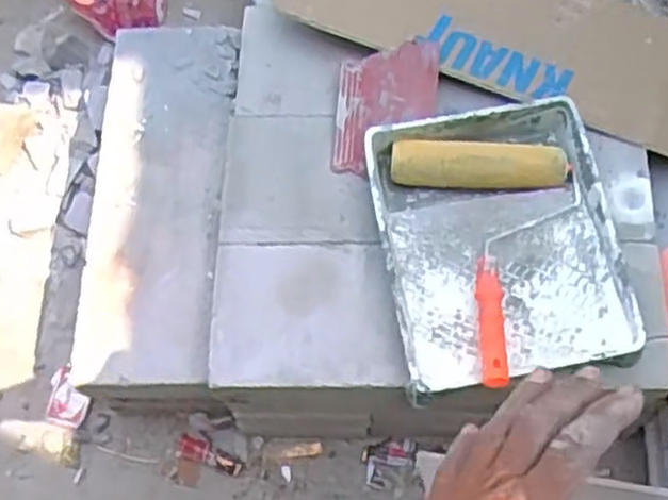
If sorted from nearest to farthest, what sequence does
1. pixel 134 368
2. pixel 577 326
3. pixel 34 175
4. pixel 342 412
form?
pixel 577 326 < pixel 134 368 < pixel 342 412 < pixel 34 175

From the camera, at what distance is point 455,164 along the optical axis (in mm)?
1141

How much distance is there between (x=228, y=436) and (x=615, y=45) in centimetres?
83.5

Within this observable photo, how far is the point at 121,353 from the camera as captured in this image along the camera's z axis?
3.971ft

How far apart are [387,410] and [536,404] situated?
86.6cm

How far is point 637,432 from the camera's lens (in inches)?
49.17

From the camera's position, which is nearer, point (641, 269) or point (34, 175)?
point (641, 269)

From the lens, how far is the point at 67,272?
4.850 ft

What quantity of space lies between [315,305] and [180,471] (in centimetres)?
40.9

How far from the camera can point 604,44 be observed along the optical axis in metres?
1.231

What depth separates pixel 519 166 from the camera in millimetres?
1135

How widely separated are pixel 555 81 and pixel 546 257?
275 mm

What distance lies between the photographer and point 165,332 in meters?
1.210

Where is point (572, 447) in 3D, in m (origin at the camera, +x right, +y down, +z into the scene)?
(0.121, 0.101, 0.430)

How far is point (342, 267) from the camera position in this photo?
3.703 ft

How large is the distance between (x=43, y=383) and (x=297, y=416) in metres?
0.428

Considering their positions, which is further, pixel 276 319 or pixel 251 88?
pixel 251 88

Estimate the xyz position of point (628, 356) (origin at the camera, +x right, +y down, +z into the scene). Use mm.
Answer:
(358, 131, 1027)

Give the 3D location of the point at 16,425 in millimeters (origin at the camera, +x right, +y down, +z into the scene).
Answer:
(-508, 281, 1396)

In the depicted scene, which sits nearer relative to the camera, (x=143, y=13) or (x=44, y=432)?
(x=44, y=432)

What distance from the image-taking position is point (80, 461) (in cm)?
135.9

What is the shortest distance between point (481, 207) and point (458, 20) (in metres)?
0.284

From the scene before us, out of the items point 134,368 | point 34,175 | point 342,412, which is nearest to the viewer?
point 134,368
